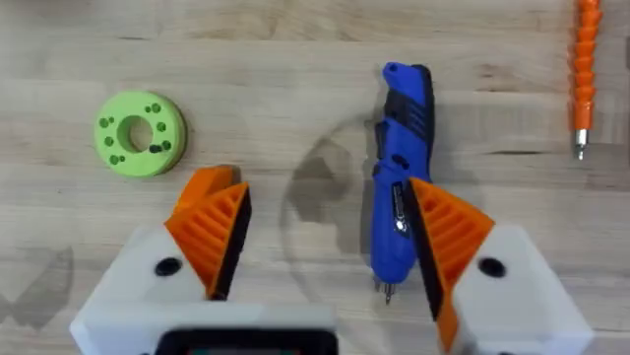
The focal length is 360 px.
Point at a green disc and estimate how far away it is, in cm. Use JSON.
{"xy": [132, 106], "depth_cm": 36.3}
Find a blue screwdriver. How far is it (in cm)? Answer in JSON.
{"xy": [406, 128], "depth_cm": 32.6}
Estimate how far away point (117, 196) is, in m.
0.390
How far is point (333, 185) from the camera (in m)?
0.372
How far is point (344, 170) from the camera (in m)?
0.370
